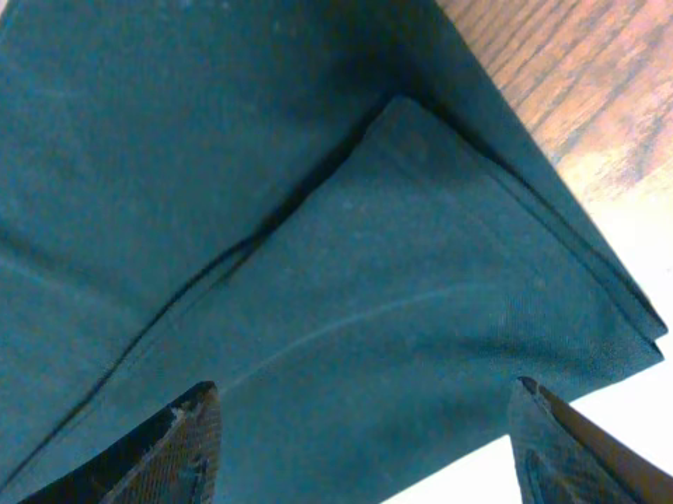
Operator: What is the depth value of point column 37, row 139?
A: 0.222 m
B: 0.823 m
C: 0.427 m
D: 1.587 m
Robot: A
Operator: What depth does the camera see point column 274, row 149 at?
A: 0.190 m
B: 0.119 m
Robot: A
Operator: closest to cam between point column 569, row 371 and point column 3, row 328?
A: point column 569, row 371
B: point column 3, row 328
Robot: A
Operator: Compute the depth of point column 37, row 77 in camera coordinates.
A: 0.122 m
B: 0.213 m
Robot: B
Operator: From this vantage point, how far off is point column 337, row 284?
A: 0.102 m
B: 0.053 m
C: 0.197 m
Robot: C
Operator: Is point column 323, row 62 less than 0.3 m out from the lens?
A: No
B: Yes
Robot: B
